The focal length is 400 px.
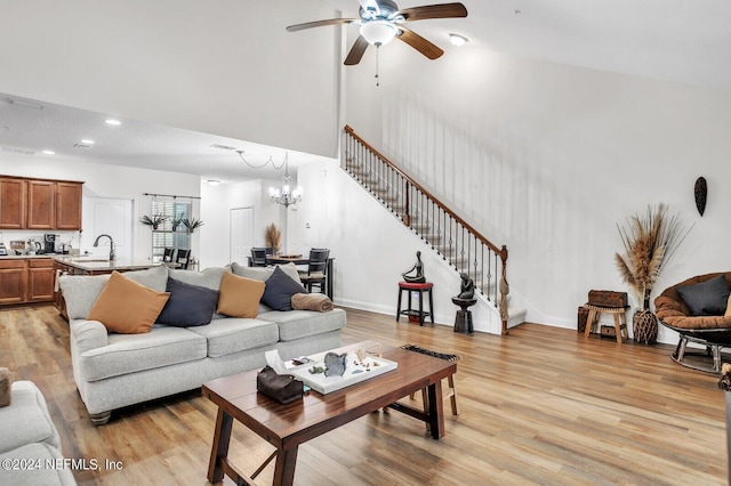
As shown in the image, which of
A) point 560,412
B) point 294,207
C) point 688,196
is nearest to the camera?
point 560,412

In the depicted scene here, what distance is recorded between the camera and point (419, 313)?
19.2 feet

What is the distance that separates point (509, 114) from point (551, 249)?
7.27 ft

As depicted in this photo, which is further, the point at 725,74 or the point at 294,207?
the point at 294,207

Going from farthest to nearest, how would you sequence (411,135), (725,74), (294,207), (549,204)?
(294,207), (411,135), (549,204), (725,74)

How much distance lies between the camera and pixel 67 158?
7676 millimetres

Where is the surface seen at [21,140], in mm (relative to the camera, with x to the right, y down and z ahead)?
(-5254, -1560, 6141)

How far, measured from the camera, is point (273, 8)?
6.16 metres

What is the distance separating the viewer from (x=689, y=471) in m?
2.25

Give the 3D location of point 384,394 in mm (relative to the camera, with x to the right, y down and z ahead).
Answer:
(101, 807, 2146)

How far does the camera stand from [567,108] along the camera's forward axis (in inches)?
228

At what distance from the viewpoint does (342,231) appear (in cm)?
749

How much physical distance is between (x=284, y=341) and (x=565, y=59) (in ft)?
16.6

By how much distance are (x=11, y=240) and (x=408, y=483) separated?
871cm

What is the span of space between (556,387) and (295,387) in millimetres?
2550

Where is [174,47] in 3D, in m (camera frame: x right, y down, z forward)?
(-2.44, -2.49, 5.12)

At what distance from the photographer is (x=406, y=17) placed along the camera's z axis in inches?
133

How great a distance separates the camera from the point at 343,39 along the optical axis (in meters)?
7.33

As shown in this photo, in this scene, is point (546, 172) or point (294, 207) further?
point (294, 207)

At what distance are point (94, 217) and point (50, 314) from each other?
2679 millimetres

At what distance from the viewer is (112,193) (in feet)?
28.2

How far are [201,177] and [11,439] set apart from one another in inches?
380

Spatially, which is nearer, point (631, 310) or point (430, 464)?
point (430, 464)
